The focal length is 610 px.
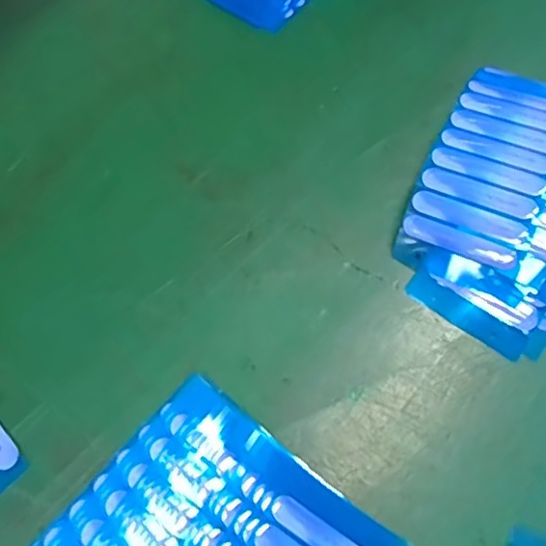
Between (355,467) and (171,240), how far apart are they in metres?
0.131

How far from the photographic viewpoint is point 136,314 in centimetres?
28.0

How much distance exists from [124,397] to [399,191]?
161mm

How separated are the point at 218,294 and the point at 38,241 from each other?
0.092 metres

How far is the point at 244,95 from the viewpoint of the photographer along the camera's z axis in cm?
33.2

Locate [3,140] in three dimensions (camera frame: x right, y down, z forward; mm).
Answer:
(-144, -71, 324)

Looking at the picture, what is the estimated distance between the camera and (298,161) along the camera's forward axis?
0.314 metres

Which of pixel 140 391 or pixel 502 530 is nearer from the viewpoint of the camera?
pixel 502 530

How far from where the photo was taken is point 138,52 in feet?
1.149

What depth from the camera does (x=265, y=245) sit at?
29.3cm

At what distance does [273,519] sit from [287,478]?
1.7 cm

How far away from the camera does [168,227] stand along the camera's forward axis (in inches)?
11.67

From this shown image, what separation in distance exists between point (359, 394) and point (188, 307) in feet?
0.279

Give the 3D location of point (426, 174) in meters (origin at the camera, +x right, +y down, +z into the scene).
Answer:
(0.072, -0.046, 0.279)

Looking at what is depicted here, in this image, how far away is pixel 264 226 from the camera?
0.298 metres

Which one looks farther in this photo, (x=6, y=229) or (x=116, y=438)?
(x=6, y=229)

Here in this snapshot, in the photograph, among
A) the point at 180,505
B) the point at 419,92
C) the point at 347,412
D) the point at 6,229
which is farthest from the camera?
the point at 419,92

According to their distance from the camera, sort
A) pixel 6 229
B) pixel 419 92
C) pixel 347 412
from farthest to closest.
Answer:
pixel 419 92, pixel 6 229, pixel 347 412

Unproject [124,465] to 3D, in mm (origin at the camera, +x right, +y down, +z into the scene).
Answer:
(-58, 74, 246)

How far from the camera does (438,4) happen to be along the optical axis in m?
0.363

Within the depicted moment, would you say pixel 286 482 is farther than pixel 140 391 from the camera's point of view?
No

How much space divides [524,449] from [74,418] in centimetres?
18.4

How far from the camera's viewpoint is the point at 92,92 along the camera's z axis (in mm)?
338
